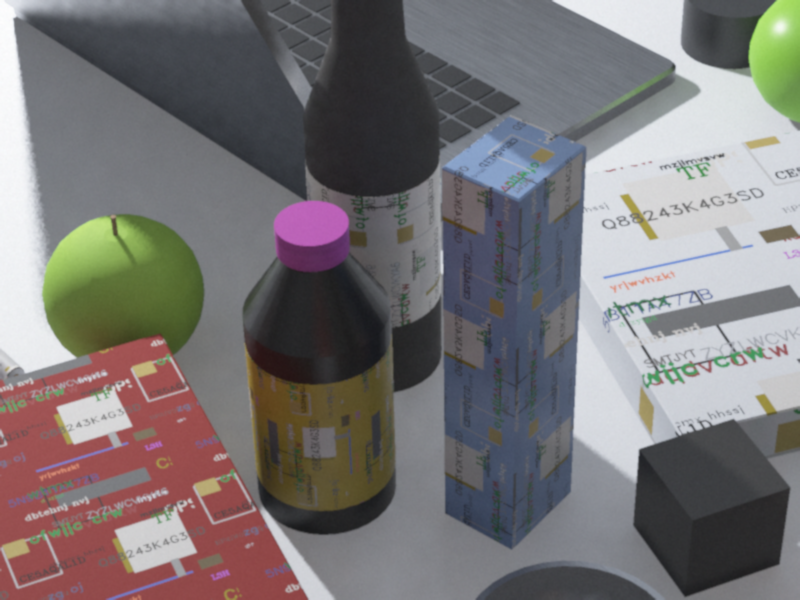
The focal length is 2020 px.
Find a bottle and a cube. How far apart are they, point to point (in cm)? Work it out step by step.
Bottle: at (320, 378), depth ≈ 82.2 cm
Cube: at (710, 507), depth ≈ 82.4 cm
Offset in the image plane ≈ 16.8 cm
Depth offset = 82.4 - 82.2 = 0.2 cm
Total distance = sqrt(offset in the image plane^2 + depth offset^2) = sqrt(16.8^2 + 0.2^2) = 16.8 cm
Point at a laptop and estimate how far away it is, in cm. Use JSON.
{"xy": [267, 93], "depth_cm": 95.9}
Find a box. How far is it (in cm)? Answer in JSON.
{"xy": [511, 326], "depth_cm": 79.2}
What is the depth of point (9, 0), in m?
1.204
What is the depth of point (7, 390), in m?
0.887
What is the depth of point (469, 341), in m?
0.814
